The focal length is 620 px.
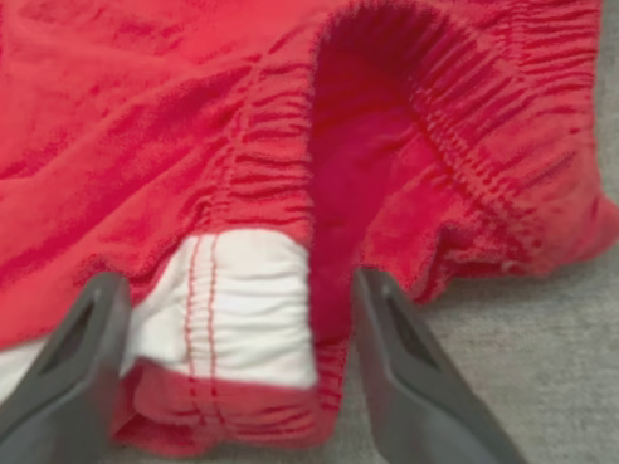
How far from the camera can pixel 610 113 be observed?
5.54 inches

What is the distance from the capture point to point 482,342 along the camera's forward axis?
0.385 feet

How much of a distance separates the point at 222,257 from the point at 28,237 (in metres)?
0.049

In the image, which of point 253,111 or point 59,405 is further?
point 253,111

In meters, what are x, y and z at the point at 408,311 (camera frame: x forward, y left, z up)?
(0.097, -0.015, -0.012)

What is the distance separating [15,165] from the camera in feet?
0.509

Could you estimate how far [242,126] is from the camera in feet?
0.343

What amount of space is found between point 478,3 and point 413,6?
0.148ft

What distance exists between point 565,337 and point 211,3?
0.460 feet

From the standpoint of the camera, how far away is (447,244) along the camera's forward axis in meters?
0.110

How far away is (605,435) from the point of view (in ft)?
0.338

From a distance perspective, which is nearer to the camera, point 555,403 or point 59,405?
point 59,405

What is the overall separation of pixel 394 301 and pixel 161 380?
0.039 meters

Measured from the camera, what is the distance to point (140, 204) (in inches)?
4.50

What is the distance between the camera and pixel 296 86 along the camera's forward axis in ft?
0.336

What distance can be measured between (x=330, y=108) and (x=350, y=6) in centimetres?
1.8

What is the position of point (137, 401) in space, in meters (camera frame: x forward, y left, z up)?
(0.107, 0.030, -0.030)

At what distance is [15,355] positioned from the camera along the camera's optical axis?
111 mm

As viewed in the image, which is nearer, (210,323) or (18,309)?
(210,323)

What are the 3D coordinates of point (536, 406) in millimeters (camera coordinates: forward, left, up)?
(108, -37, -29)
